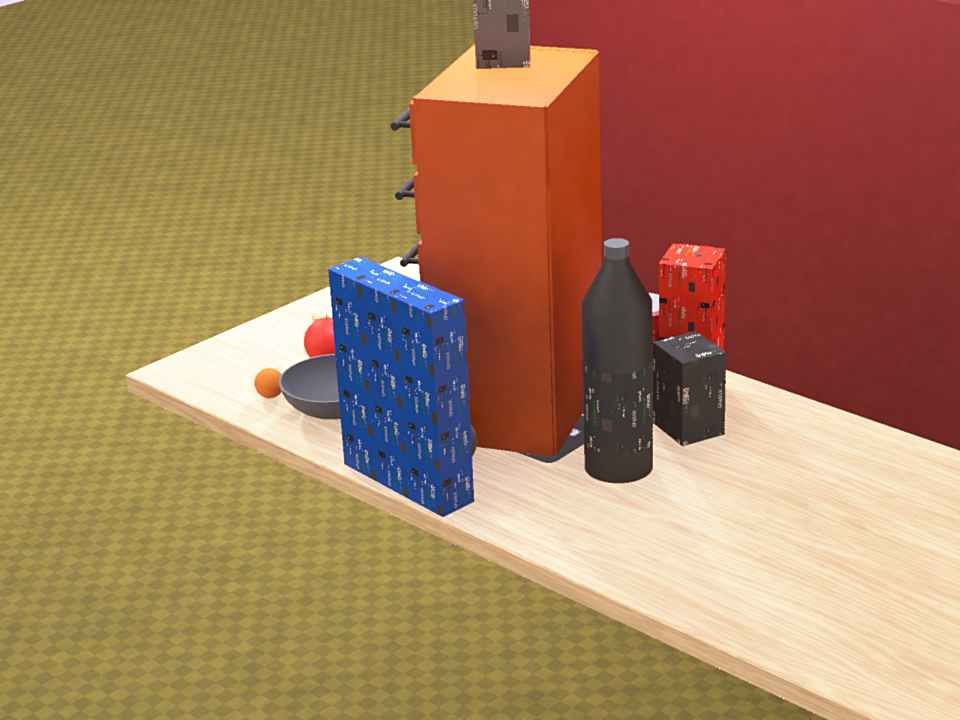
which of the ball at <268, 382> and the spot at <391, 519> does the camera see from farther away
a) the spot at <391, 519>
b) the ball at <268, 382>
a
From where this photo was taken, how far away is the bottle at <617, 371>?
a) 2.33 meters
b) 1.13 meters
a
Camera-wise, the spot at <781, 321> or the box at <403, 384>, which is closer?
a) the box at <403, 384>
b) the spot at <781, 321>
a
